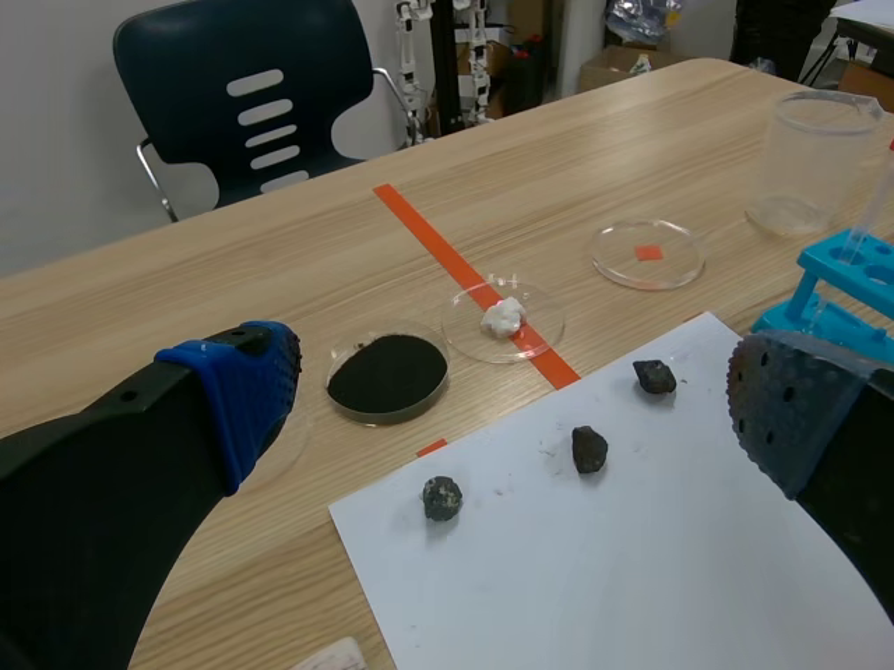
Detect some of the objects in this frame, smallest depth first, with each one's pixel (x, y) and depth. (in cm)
black rock: [442, 497], 29.1 cm
white paper sheet: [616, 519], 29.7 cm
black rock: [590, 450], 31.1 cm
blue test tube rack: [868, 278], 31.2 cm
black rock: [655, 377], 34.5 cm
petri dish: [296, 432], 35.5 cm
petri dish: [391, 373], 38.2 cm
black powder: [390, 373], 38.2 cm
white cotton ball: [502, 320], 39.9 cm
clear plastic beaker: [816, 141], 41.0 cm
petri dish: [461, 317], 42.2 cm
petri dish: [644, 254], 45.9 cm
black chair: [253, 92], 105.0 cm
cardboard box: [497, 55], 208.4 cm
cardboard box: [613, 64], 209.6 cm

